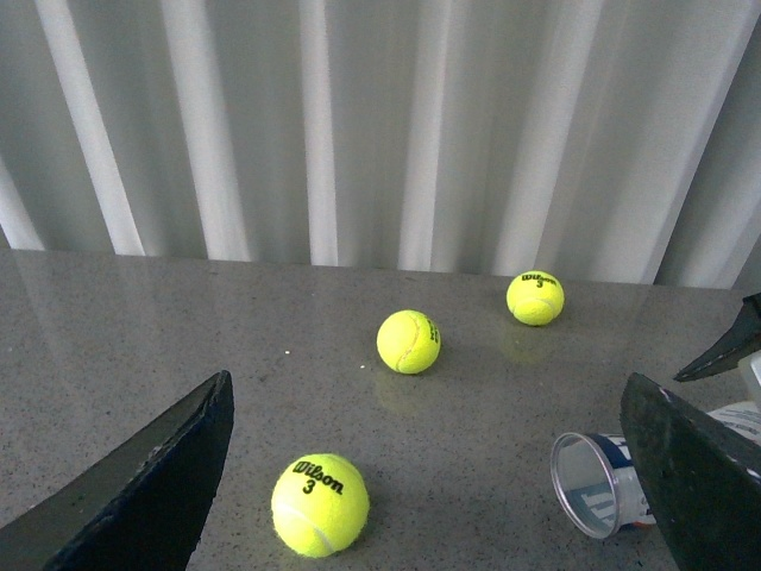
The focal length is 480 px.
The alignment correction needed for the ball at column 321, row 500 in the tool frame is 4.7 cm to the left and 20.3 cm down.
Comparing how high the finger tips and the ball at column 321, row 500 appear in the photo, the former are higher.
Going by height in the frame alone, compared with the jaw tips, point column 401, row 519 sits lower.
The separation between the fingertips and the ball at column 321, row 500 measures 24.1 cm.
